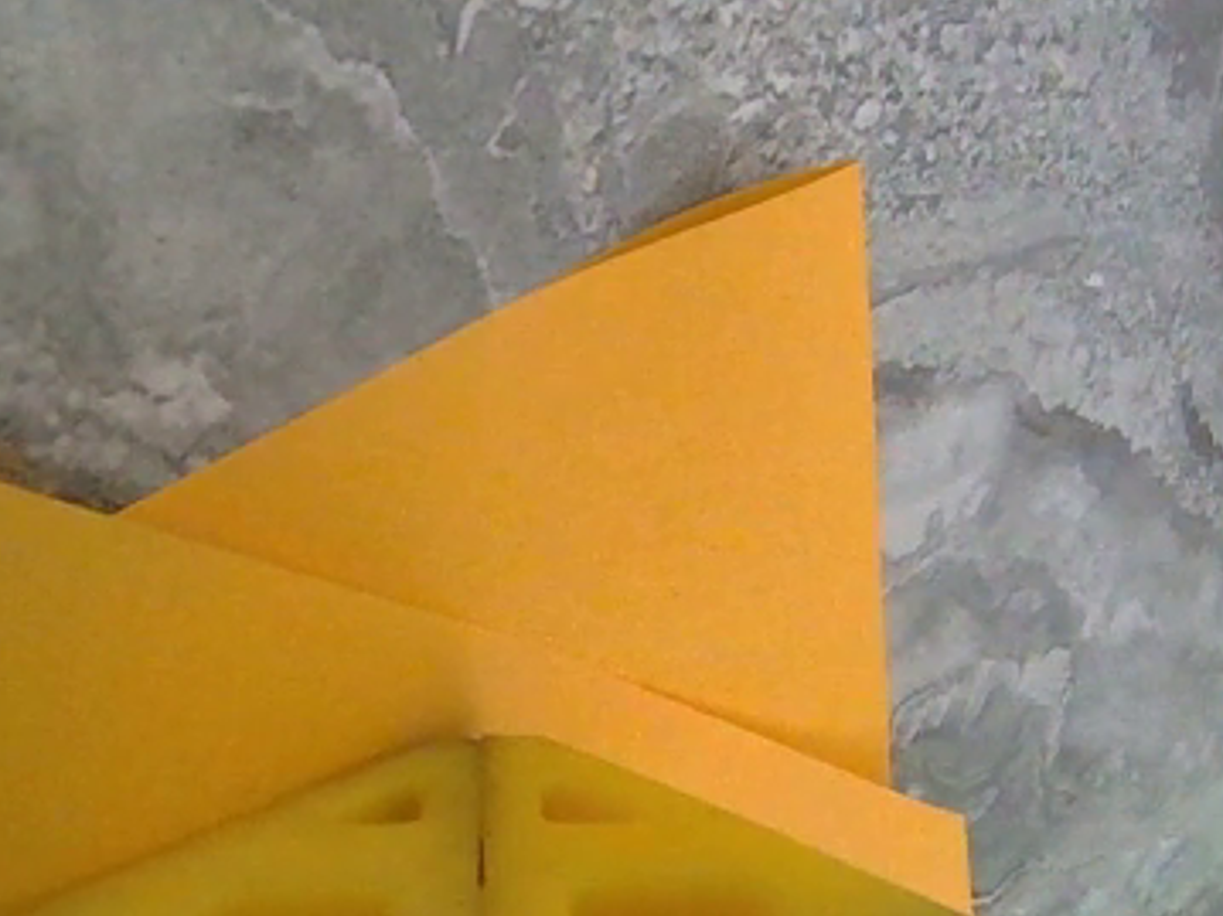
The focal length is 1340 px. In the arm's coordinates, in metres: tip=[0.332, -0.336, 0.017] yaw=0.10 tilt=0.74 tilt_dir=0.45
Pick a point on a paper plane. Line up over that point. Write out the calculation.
Paper plane: at (608, 481)
Going straight down, the gripper lands at: (456, 804)
Gap right in the picture ≈ 0.011 m
Gap up in the picture ≈ 0.023 m
Picture right, in the arm's axes = (cos(yaw), sin(yaw)) = (cos(0.10), sin(0.10)) = (0.995, 0.100)
Picture up, in the arm's axes = (-sin(yaw), cos(yaw)) = (-0.100, 0.995)
Move = gap right × picture right + gap up × picture up = 0.011 × (0.995, 0.100) + 0.023 × (-0.100, 0.995) = (0.009, 0.024) m
New position = tip + move = (0.332, -0.336) + (0.009, 0.024) = (0.341, -0.312) m
Length of the move = √(0.009² + 0.024²) = 0.026 m
Lined up already (within 0.02 m)? 0.026 ≥ 0.02, so no
